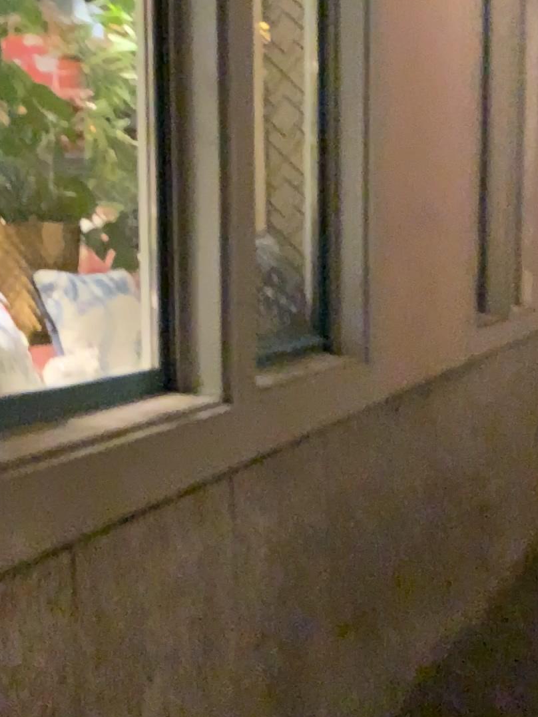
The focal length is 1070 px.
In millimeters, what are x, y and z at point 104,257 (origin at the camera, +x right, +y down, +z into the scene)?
(-446, -274, 2915)

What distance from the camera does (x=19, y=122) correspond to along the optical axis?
8.20 feet

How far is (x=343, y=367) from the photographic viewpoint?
307cm

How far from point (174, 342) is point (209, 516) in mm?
402

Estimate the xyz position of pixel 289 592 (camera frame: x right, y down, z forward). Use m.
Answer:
(0.05, 0.58, 2.66)

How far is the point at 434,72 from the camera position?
154 inches

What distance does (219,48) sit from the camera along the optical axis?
2331 millimetres

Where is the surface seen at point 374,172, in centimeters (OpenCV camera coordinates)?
(33, -59, 335)

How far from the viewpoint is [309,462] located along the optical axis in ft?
9.11

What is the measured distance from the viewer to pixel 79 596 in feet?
5.81

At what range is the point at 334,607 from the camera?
296 centimetres

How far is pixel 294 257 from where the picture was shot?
318 centimetres

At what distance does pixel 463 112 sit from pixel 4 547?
131 inches

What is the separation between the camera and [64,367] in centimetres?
219
